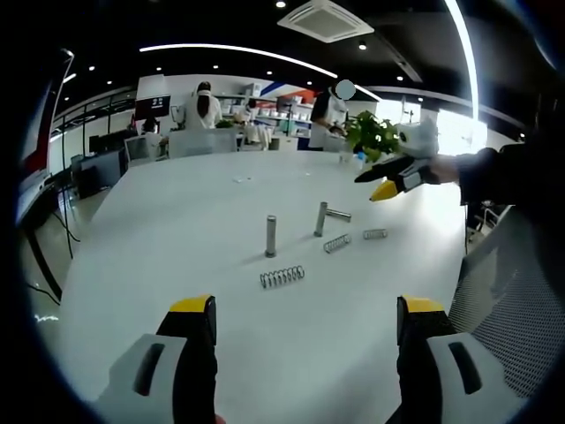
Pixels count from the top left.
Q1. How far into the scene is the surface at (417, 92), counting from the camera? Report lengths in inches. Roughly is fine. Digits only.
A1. 112

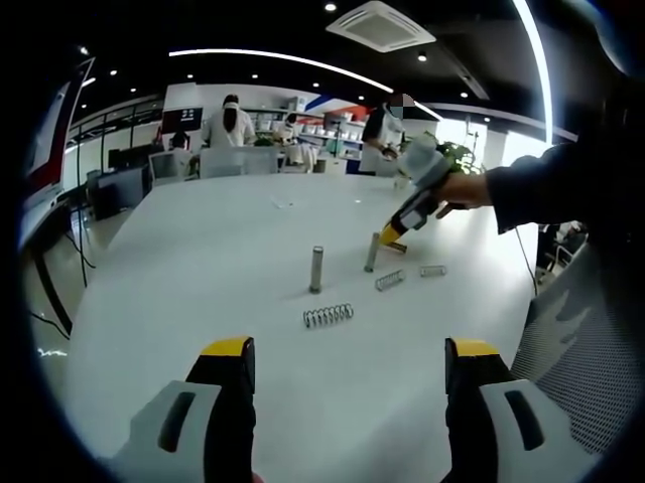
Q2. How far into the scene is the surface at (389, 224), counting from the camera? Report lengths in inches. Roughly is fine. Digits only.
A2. 14

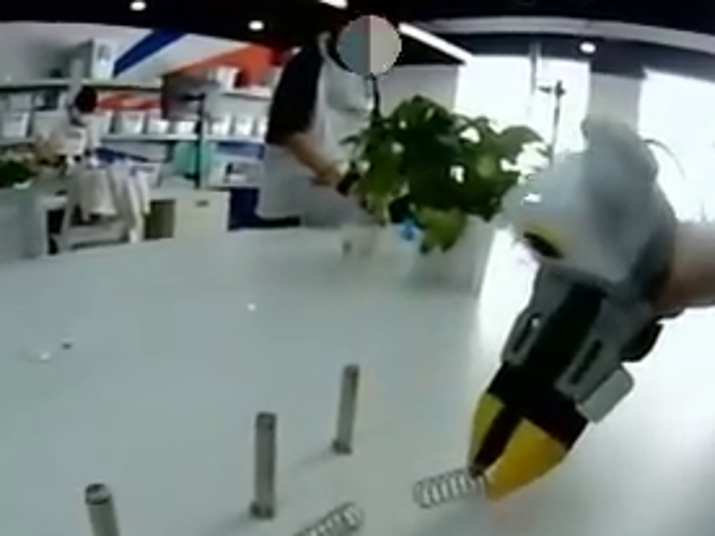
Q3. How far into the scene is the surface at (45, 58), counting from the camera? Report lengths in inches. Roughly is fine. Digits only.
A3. 144

